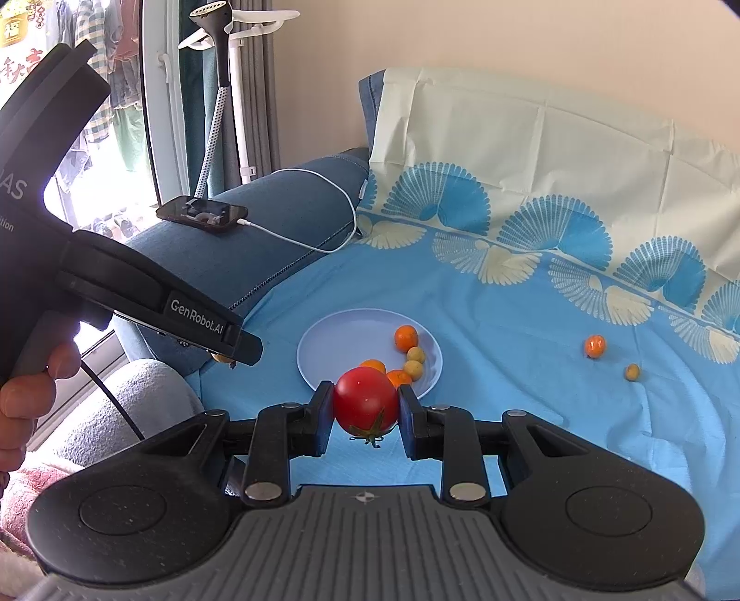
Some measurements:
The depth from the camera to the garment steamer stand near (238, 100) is 30.7 inches.
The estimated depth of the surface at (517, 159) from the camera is 25.6 inches.
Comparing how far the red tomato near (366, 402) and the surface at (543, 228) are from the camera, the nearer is the red tomato near (366, 402).
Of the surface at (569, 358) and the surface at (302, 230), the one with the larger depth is the surface at (302, 230).
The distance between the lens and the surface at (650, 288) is 22.4 inches.
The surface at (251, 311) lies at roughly 21.6 inches from the camera.
